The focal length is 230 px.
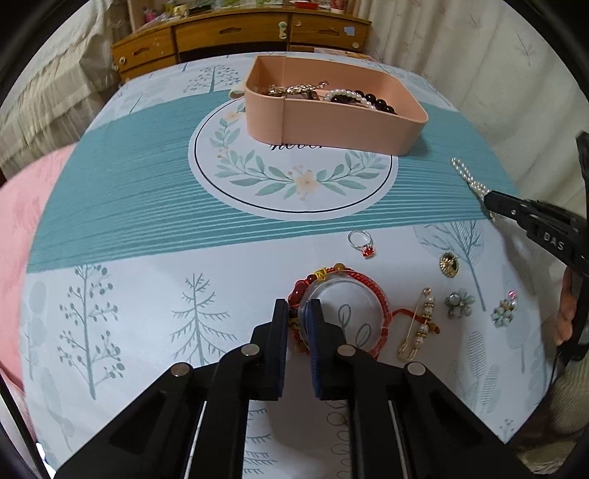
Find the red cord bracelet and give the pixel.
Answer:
[342,317]

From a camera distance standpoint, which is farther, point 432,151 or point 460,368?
point 432,151

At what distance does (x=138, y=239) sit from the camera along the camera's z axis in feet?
0.47

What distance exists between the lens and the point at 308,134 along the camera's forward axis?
0.18 meters

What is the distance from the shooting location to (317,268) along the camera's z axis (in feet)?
0.47

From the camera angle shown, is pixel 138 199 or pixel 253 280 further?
pixel 138 199

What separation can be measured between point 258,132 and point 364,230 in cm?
12.5

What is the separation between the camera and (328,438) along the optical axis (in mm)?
98

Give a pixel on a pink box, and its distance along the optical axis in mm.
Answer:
(331, 121), 165 mm

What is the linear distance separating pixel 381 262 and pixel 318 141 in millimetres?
119

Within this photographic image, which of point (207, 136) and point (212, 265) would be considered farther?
point (207, 136)

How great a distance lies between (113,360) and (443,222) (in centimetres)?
28.1

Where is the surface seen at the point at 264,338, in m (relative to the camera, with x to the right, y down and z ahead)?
(-0.011, 0.036, 0.086)

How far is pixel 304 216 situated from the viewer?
0.517 ft

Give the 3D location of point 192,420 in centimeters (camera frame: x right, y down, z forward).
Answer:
(-3.2, 5.5, 5.2)

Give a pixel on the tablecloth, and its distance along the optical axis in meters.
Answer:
[129, 287], 0.127 meters

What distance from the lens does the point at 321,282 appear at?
0.13 m

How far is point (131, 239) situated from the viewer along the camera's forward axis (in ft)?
0.46

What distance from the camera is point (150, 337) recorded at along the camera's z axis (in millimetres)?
115

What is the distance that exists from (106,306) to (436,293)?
0.793ft
